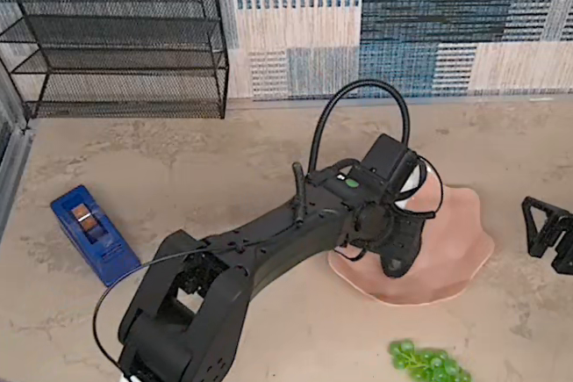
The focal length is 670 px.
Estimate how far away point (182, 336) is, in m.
0.575
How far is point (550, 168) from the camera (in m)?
1.140
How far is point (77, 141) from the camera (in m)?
1.191
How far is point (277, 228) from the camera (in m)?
0.644
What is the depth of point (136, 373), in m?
0.598
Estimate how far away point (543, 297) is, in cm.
98.1
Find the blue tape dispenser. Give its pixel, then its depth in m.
(78, 213), 0.995 m
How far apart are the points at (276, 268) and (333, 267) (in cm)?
30.5
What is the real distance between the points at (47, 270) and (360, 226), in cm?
55.0
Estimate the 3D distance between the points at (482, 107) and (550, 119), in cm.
12.2
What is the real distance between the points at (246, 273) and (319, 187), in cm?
17.3
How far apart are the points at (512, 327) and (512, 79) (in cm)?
50.6
